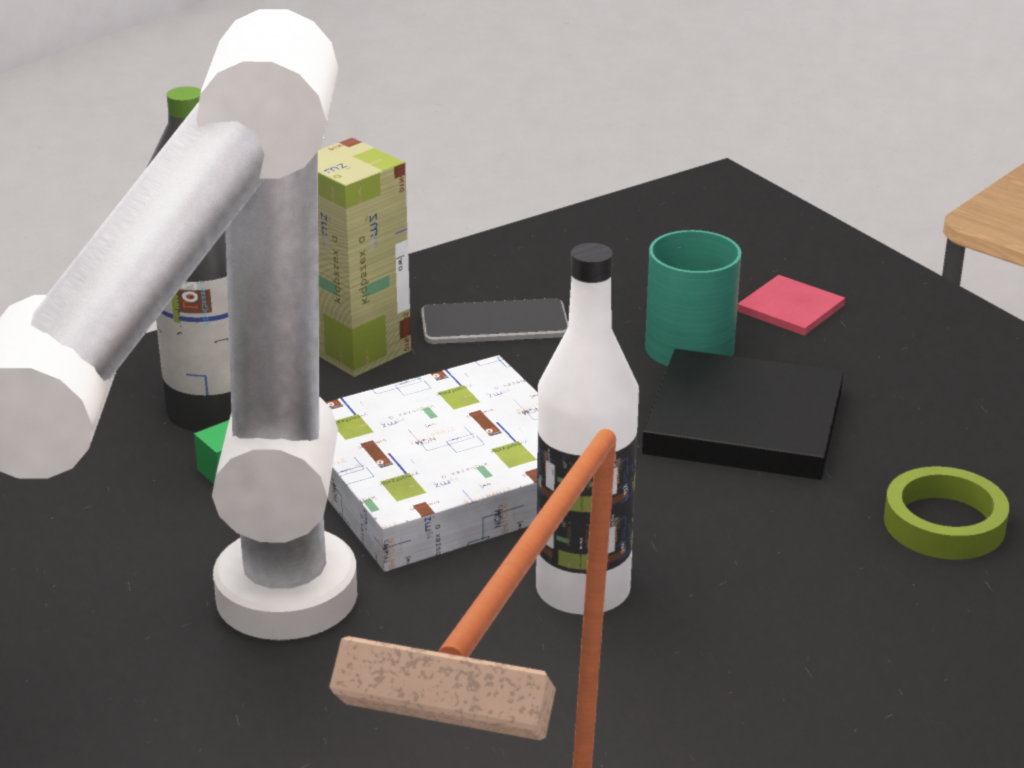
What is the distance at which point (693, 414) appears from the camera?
1.701 metres

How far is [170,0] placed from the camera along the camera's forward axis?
15.585 ft

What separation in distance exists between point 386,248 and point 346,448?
0.767 feet

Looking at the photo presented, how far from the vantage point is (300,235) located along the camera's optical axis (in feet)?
4.326

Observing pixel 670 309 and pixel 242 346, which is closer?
pixel 242 346

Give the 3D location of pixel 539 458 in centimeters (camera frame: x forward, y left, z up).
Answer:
(145.3, -2.1, -5.7)

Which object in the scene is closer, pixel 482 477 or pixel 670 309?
pixel 482 477

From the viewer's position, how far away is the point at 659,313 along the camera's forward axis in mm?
1800

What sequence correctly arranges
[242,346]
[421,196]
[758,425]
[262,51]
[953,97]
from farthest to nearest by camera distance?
1. [953,97]
2. [421,196]
3. [758,425]
4. [242,346]
5. [262,51]

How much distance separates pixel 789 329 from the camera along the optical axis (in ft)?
6.168

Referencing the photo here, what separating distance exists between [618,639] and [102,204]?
2.600 m

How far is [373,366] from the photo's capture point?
1.815 m

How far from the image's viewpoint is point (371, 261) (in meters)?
1.758

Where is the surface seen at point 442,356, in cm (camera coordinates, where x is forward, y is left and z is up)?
(183.6, 6.7, 2.7)

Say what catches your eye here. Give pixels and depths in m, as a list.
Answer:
- mug [692, 296]: 1.773 m

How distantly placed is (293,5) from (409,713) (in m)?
4.184

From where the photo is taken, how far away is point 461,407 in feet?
5.496

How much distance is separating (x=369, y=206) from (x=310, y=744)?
55.4cm
